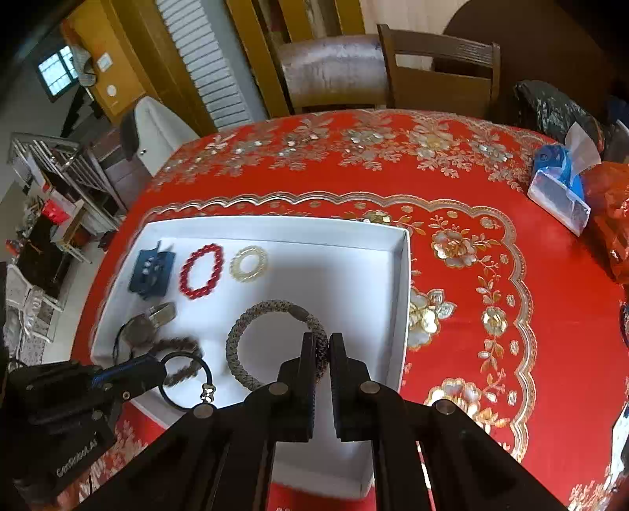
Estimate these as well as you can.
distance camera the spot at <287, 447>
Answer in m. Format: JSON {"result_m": 0.157}
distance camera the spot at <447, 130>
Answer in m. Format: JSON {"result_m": 0.308}
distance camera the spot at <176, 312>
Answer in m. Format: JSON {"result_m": 0.236}
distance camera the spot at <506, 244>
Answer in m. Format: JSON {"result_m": 0.199}
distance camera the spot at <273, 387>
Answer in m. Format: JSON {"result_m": 0.079}
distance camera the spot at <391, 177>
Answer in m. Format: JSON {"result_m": 0.271}
